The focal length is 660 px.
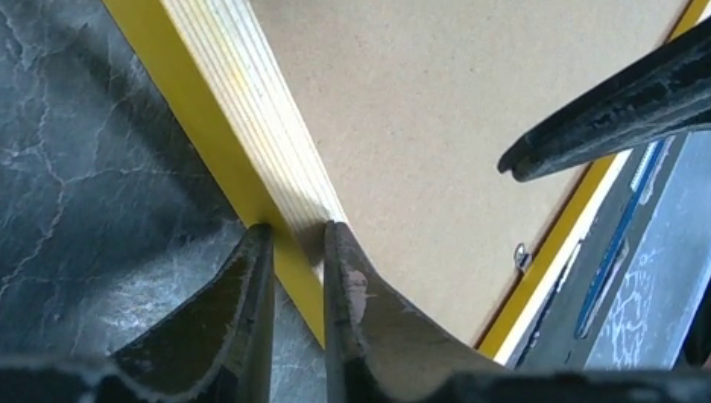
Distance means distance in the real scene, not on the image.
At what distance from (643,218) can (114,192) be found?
41.7cm

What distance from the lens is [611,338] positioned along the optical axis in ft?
1.641

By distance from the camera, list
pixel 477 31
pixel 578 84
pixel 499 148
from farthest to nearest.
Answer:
pixel 578 84
pixel 499 148
pixel 477 31

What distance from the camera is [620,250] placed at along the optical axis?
434mm

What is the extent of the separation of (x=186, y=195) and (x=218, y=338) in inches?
2.36

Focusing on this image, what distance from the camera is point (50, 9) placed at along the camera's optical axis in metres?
0.101

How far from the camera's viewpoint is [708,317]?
1.033m

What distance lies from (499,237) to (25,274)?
180mm

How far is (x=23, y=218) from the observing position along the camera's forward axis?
0.110 metres

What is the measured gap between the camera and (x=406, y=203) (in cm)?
19.4

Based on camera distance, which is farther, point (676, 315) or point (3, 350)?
point (676, 315)

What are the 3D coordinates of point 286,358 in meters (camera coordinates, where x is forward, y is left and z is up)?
(0.188, 0.020, -0.044)

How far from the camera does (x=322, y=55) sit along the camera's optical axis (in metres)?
0.148

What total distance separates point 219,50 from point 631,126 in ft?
0.209

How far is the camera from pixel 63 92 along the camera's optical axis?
0.108 m

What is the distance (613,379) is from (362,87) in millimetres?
133

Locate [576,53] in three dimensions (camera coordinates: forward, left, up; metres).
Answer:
(0.257, -0.085, 0.057)

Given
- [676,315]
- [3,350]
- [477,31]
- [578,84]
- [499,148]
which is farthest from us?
[676,315]

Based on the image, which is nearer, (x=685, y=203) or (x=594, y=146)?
(x=594, y=146)

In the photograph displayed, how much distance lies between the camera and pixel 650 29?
1.046ft

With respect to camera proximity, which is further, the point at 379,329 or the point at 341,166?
the point at 341,166

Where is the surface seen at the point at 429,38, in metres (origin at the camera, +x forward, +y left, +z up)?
(0.177, -0.020, 0.044)
